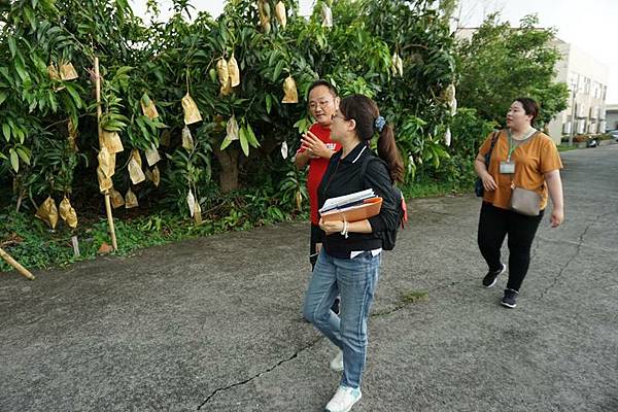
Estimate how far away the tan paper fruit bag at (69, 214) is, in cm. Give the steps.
Endpoints: (61, 201), (76, 228)
Physical size ≈ 32.2 cm
Size in the image = √((76 − 61)² + (228 − 201)²) = 31 px
Focal length ≈ 420 px
Distance from the camera = focal length × physical size / size in the image = 420 × 32.2 / 31 = 436.3 cm
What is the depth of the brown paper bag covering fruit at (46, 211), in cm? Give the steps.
Endpoints: (38, 206), (57, 222)
Physical size ≈ 26.0 cm
Size in the image = √((57 − 38)² + (222 − 206)²) = 25 px
Distance from the camera = focal length × physical size / size in the image = 420 × 26.0 / 25 = 436.8 cm
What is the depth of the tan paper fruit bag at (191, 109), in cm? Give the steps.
Endpoints: (186, 93), (197, 122)
Physical size ≈ 32.5 cm
Size in the image = √((197 − 186)² + (122 − 93)²) = 31 px
Distance from the camera = focal length × physical size / size in the image = 420 × 32.5 / 31 = 440.3 cm
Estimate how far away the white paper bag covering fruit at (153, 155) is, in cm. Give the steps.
Endpoints: (148, 147), (155, 164)
Physical size ≈ 18.9 cm
Size in the image = √((155 − 148)² + (164 − 147)²) = 18 px
Distance from the camera = focal length × physical size / size in the image = 420 × 18.9 / 18 = 441.0 cm
